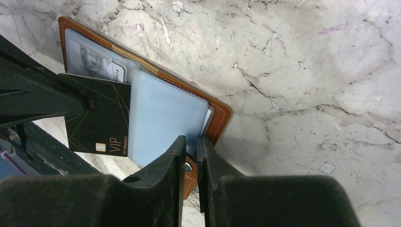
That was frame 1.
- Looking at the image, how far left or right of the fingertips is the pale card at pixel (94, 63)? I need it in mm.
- 75mm left
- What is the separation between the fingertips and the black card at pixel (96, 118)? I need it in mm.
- 85mm
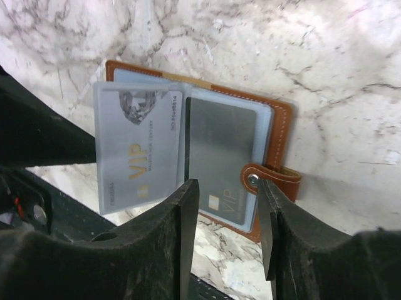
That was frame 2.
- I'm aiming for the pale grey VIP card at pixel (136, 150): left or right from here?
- left
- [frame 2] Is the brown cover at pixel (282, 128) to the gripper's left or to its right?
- right
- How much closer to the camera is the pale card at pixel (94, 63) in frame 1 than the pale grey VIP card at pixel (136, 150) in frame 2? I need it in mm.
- 27mm
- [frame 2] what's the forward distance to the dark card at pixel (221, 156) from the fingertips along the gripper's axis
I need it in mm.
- 37mm
